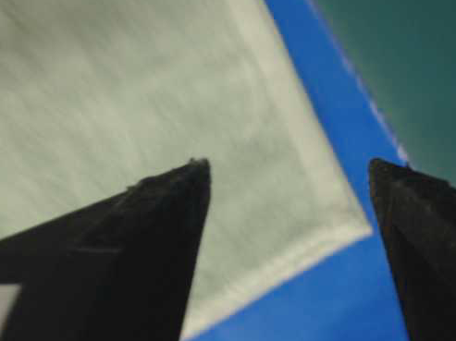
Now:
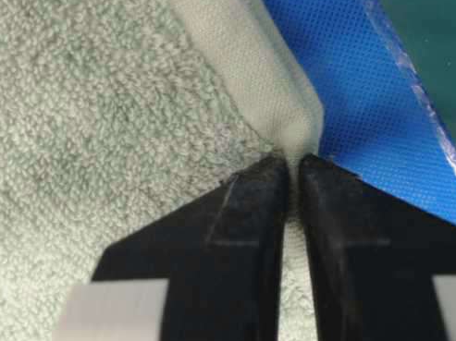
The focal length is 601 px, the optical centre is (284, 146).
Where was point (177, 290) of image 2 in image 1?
on the gripper
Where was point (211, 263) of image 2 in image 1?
on the gripper
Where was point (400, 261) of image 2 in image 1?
on the gripper
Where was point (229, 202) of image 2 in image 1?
on the gripper
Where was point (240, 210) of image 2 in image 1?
on the gripper
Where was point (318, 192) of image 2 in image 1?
on the gripper
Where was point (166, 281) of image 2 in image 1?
on the gripper
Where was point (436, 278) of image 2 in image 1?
on the gripper
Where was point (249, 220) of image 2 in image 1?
on the gripper
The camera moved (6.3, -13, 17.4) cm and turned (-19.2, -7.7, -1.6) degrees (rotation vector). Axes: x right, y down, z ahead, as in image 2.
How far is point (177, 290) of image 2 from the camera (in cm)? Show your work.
In image 1: it moves with the camera, so can't triangulate
Estimated depth ≈ 7.7 cm
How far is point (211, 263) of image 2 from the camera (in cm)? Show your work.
In image 1: it moves with the camera, so can't triangulate
Estimated depth ≈ 8.1 cm
